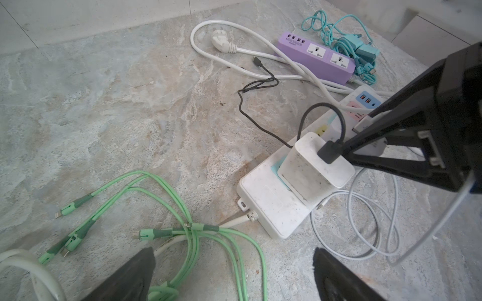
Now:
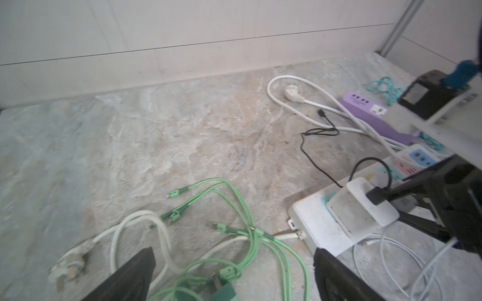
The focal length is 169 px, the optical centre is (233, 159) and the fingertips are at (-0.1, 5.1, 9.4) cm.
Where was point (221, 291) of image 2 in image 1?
out of view
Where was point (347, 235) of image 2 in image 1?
[302, 203]
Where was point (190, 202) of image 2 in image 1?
[96, 215]
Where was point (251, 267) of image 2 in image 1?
[195, 271]
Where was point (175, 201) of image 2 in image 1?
[73, 218]
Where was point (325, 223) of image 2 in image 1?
[277, 195]
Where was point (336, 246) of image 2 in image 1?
[292, 220]
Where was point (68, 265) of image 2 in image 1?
out of view
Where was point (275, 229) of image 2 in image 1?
[219, 213]
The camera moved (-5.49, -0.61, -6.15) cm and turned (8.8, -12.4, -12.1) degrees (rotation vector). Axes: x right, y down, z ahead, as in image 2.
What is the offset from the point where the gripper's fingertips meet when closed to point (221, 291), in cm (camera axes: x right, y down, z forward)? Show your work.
In image 1: out of view, so can't triangulate
Depth by eye ≈ 18.4 cm
Right of the camera ≈ -1.2 cm
Down from the camera ≈ 13.4 cm
Offset = (right, down, depth) - fingertips = (-1.2, 13.4, 18.4) - (-0.1, 5.1, 9.4) = (-1.1, 8.3, 9.0) cm
Between the fingers? no
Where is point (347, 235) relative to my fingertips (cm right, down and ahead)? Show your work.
In image 1: (302, 203)
Lens distortion: small, but non-square pixels can throw off triangulation
Depth by eye ≈ 23.0 cm
Right of the camera ≈ 15.6 cm
Down from the camera ≈ 9.7 cm
Offset = (right, down, depth) - fingertips = (15.6, 9.7, 23.0) - (-0.1, 5.1, 9.4) = (15.7, 4.6, 13.6) cm
Between the fingers? no
